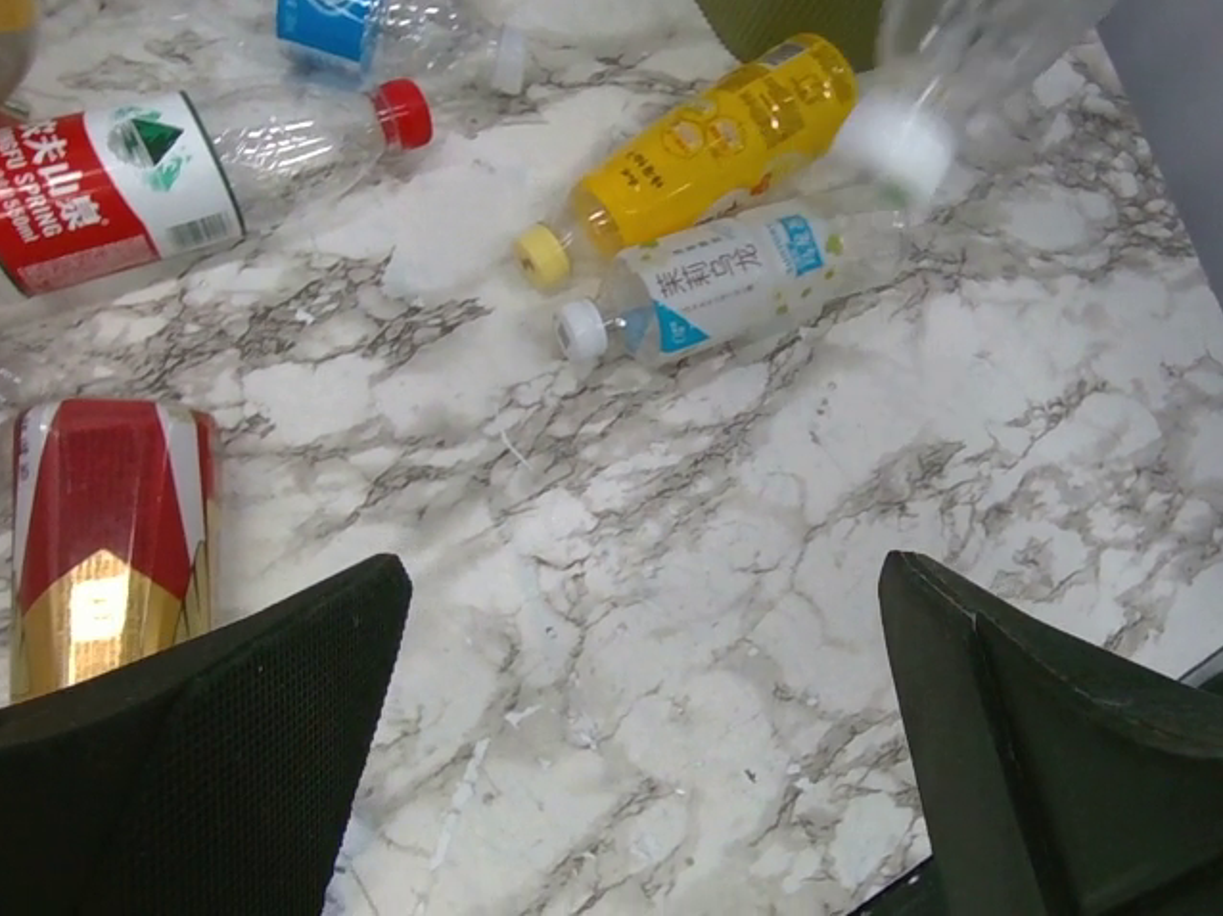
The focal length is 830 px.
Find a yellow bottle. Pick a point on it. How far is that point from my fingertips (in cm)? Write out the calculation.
Where the fingertips would meet: pixel (641, 570), depth ≈ 14.9 cm
Yellow bottle: pixel (744, 135), depth ≈ 44.5 cm
Forward = object depth - fingertip depth = 44.5 - 14.9 = 29.6 cm
Right of the fingertips ≈ 4.1 cm
Down from the fingertips ≈ -19.7 cm
Distance = √(forward² + right² + down²) = √(29.6² + 4.1² + (-19.7)²) = 35.8 cm
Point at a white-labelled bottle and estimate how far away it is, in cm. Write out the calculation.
Pixel: (733, 278)
Edges: (714, 221), (751, 338)
Apparent span = √((751 - 714)² + (338 - 221)²) = 123 px
Real span ≈ 6.5 cm
Distance = focal length × real span / apparent span = 830 × 6.5 / 123 = 43.9 cm
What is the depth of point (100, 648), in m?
0.298
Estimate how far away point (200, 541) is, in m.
0.327
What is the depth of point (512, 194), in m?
0.459
